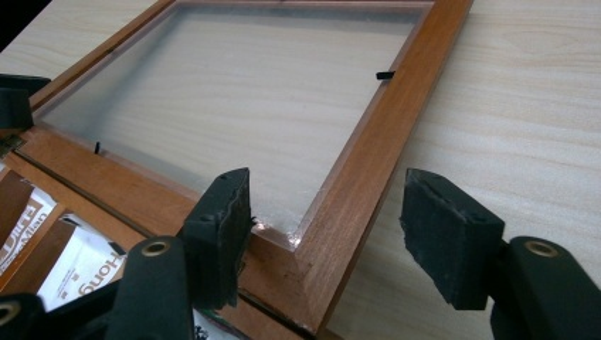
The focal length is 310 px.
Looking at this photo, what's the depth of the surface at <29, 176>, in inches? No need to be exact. Approx. 6 in
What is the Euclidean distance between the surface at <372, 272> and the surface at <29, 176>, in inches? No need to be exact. Approx. 7 in
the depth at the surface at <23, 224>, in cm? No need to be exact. Approx. 17 cm
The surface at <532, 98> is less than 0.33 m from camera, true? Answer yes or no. Yes
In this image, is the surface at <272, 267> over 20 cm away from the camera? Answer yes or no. No
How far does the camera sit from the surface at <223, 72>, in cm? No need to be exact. Approx. 23 cm
